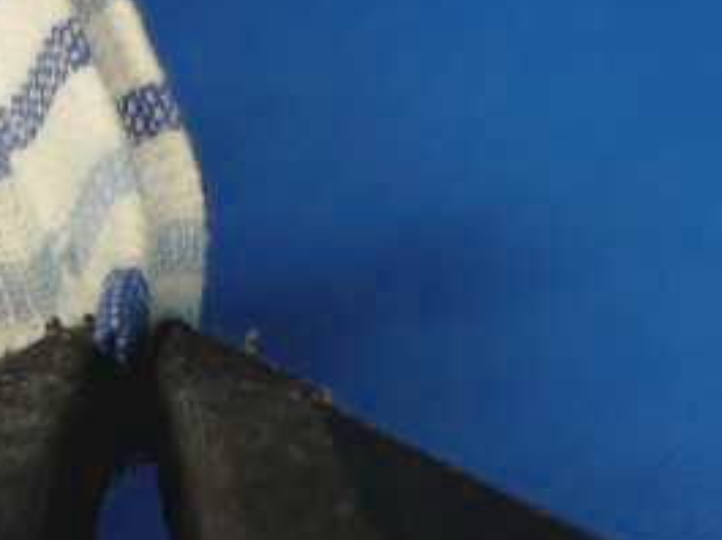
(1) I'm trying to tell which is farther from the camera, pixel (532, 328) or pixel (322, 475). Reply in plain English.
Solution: Pixel (532, 328) is further.
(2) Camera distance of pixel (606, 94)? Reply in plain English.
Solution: Maybe 25.1 cm.
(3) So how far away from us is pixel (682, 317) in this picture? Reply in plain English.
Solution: I'd estimate 24.2 cm.
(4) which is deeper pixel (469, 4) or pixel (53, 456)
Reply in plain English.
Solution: Pixel (469, 4), it's more distant.
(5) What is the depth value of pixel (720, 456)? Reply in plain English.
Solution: I'd say 23.3 cm.
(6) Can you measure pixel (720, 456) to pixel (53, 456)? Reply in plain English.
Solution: About 12.9 cm.
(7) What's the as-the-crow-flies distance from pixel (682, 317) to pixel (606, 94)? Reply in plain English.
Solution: Somewhere around 3.3 cm.
